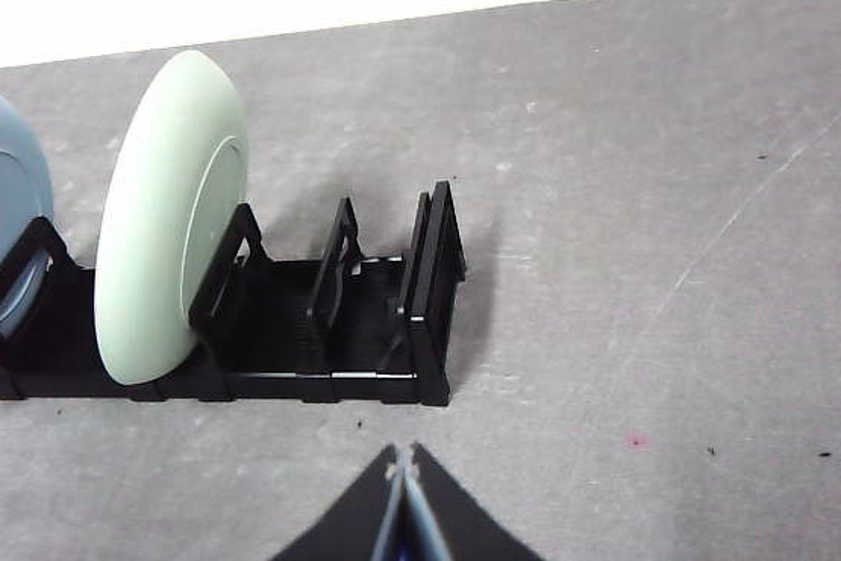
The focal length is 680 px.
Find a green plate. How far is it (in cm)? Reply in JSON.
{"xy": [168, 213], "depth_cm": 33.4}
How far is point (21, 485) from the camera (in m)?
0.436
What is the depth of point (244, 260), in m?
0.500
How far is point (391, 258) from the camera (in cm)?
48.0
